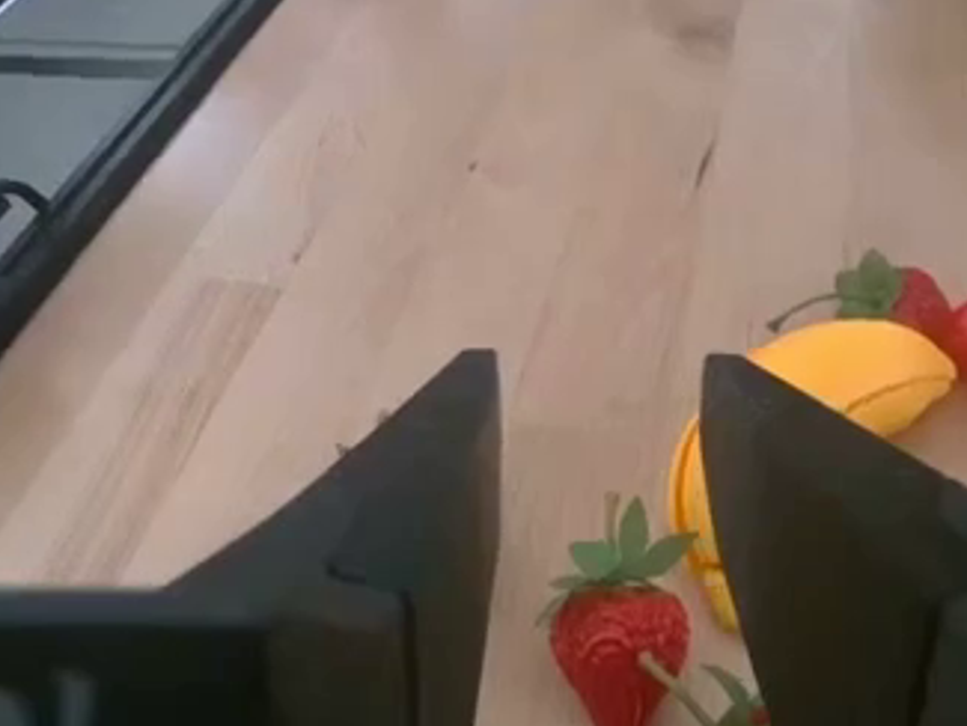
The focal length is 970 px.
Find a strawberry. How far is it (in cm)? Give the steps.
Location: (617, 617)
Opposite edges: (554, 588), (686, 656)
Apparent size = √((686 - 554)² + (656 - 588)²) = 148 px
Actual size ≈ 3.4 cm
Distance = focal length × actual size / apparent size = 970 × 3.4 / 148 = 22.3 cm
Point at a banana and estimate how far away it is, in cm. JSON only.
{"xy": [870, 367], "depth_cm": 25.7}
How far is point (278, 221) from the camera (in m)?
0.380
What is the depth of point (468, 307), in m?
0.332
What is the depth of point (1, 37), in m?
2.337
